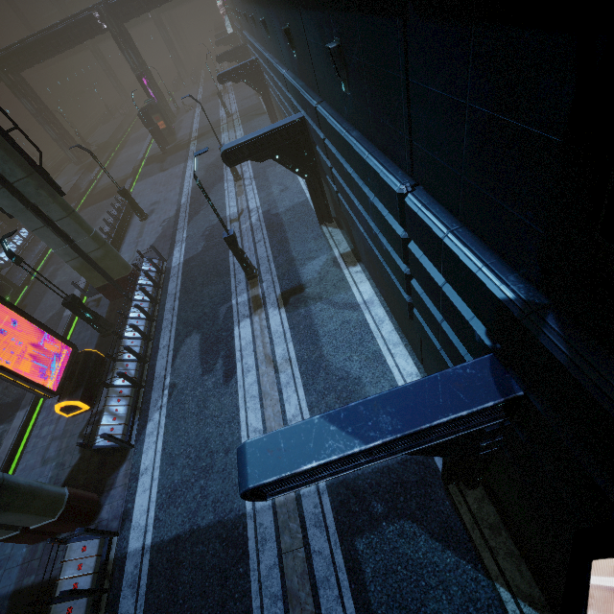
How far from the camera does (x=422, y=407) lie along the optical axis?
3.67m

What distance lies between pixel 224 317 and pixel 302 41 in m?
9.75

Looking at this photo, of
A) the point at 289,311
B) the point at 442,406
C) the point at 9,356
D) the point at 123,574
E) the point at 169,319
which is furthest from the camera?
the point at 9,356

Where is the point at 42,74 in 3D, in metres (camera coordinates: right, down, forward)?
(-53.75, -47.32, 62.44)

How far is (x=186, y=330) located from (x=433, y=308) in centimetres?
1092

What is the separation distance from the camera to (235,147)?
39.7 feet

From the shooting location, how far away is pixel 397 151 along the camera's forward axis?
5.00 meters

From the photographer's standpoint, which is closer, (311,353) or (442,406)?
(442,406)

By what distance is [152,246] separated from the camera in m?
16.9

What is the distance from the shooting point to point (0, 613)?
27.2ft

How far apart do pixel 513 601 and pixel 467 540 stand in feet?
3.44

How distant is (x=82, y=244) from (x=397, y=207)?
14828 millimetres

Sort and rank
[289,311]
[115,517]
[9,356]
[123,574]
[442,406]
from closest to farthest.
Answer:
[442,406], [123,574], [115,517], [289,311], [9,356]

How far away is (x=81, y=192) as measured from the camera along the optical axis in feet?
112

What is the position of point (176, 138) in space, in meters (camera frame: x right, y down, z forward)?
(-15.10, -19.42, 35.41)

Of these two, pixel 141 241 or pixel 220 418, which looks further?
pixel 141 241

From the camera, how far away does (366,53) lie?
4777 mm

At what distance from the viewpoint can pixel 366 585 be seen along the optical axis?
6492 millimetres

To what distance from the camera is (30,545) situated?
9.28 metres

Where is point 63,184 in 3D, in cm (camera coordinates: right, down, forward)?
(-2961, -1489, 3738)

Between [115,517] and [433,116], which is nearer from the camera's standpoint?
[433,116]

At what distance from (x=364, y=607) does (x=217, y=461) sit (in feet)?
16.6

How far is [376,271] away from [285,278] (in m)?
4.57
